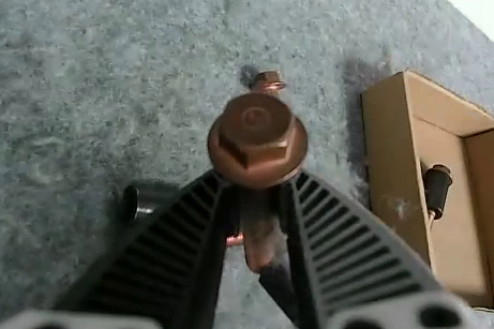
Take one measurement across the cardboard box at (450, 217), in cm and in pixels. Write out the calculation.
Real size ≈ 17.6 cm
Endpoints: (418, 74), (471, 304)
Size in pixels = sqrt((471 - 418)^2 + (304 - 74)^2) = 236 px
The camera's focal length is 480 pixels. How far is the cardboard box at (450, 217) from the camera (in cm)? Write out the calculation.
Depth = focal length * real size / size in pixels = 480 * 17.6 / 236 = 35.8 cm
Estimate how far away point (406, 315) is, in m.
0.076
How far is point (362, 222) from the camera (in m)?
0.103
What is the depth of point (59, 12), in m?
0.213
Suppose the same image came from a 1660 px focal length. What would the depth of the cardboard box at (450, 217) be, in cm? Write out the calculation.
Depth = focal length * real size / size in pixels = 1660 * 17.6 / 236 = 123.8 cm
